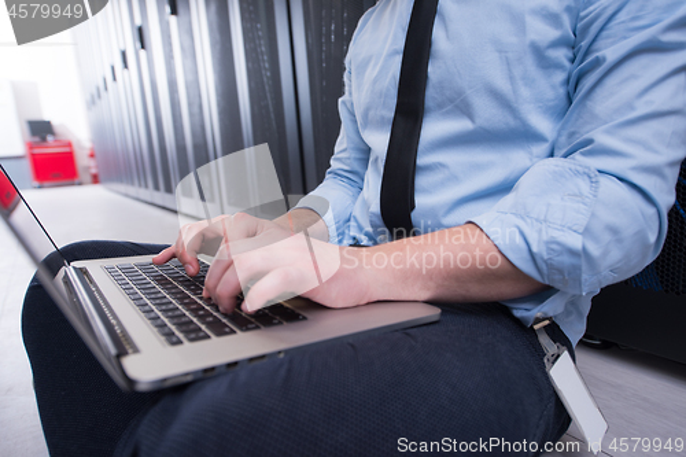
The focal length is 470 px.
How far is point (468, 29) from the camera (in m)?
0.59
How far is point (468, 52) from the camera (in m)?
0.59
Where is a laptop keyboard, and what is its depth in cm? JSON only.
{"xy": [188, 303], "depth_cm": 50.3}
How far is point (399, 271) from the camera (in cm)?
50.0
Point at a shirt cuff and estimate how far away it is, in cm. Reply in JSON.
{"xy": [546, 223], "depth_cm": 46.2}
